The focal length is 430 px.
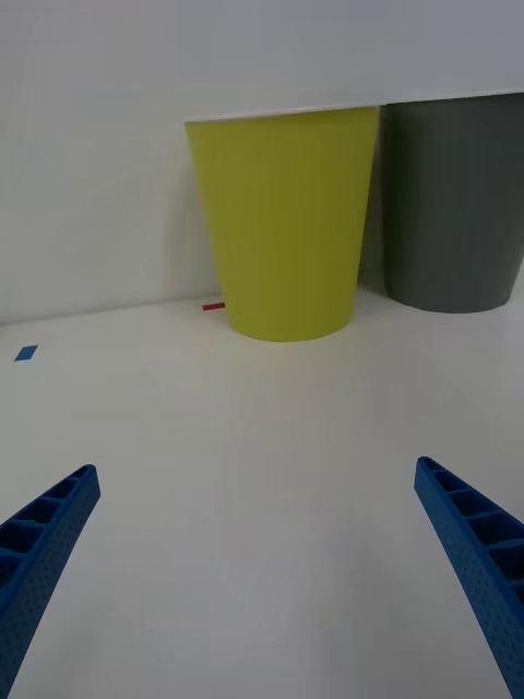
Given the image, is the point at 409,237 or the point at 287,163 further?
the point at 409,237

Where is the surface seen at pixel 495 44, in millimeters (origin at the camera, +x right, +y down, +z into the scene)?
(309, -406, 561)

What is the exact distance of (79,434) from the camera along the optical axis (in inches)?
14.33

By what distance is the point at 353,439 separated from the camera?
1.104 ft

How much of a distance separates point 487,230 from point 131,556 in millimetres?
460

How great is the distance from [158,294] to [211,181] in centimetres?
24.5

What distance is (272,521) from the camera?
0.898 feet

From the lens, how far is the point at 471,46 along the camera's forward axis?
0.557 m

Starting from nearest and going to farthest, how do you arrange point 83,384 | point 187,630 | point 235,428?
point 187,630 → point 235,428 → point 83,384

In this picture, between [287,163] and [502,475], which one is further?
[287,163]

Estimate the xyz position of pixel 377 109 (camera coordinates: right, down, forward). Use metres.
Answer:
(0.109, -0.226, 0.398)

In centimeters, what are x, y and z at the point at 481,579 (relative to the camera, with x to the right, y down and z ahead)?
(5.5, 5.7, 10.6)

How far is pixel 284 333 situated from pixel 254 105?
0.963 ft

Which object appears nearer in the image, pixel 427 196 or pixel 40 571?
pixel 40 571

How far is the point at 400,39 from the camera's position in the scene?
1.758 feet

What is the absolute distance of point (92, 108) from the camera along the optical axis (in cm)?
49.9

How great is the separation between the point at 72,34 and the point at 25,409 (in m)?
0.408

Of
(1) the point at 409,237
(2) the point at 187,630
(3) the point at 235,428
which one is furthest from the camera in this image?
(1) the point at 409,237

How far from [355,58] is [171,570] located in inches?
23.51

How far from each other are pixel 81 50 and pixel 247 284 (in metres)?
0.323

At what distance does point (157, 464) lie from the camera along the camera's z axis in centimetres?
32.4

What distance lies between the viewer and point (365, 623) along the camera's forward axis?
0.710 feet

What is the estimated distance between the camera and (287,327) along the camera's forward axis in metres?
0.477
